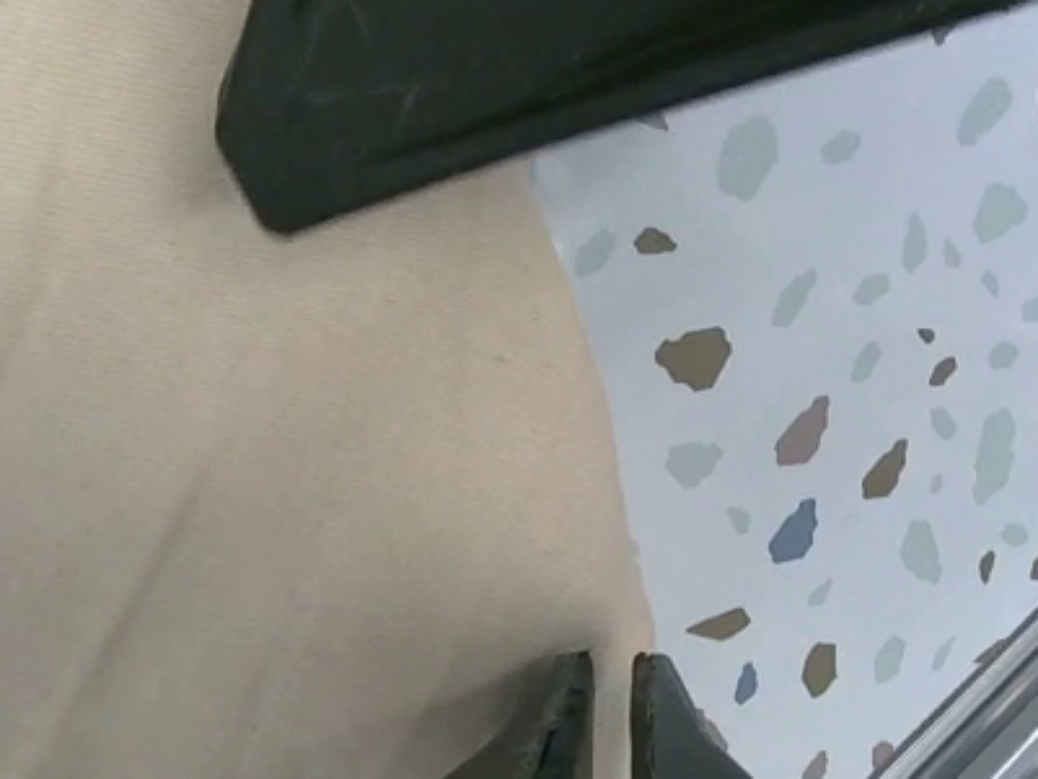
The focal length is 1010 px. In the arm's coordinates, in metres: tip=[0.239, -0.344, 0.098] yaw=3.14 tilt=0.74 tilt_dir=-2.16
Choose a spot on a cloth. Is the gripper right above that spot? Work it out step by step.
Cloth: pixel (221, 516)
Spot straight below the gripper: (596, 650)
Error right in the picture ~ -0.050 m
Error up in the picture ~ 0.026 m
Picture right, in the arm's axes = (cos(yaw), sin(yaw)) = (cos(3.14), sin(3.14)) = (-1.000, 0.002)
Picture up, in the arm's axes = (-sin(yaw), cos(yaw)) = (-0.002, -1.000)
Move = error right * picture right + error up * picture up = -0.050 * (-1.000, 0.002) + 0.026 * (-0.002, -1.000) = (0.050, -0.026) m
Target = tip + move = (0.239, -0.344) + (0.050, -0.026) = (0.289, -0.370) m
Distance to move = sqrt(0.050**2 + (-0.026)**2) = 0.056 m
Lined up (within 0.02 m)? 0.056 >= 0.02, so no
